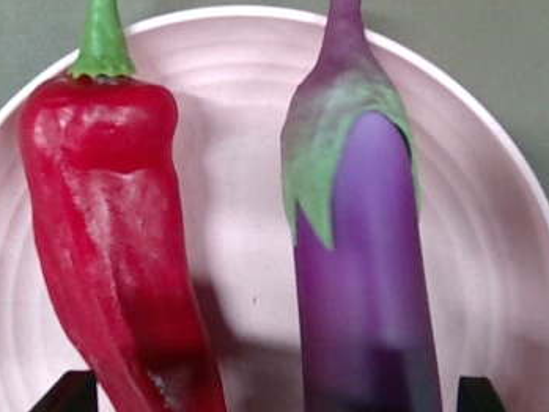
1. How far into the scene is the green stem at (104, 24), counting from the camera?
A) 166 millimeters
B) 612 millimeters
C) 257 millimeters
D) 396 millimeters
A) 166 millimeters
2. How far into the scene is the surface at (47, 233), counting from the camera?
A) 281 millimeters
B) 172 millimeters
B) 172 millimeters
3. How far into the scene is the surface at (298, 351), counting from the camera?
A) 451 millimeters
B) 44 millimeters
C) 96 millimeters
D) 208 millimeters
D) 208 millimeters
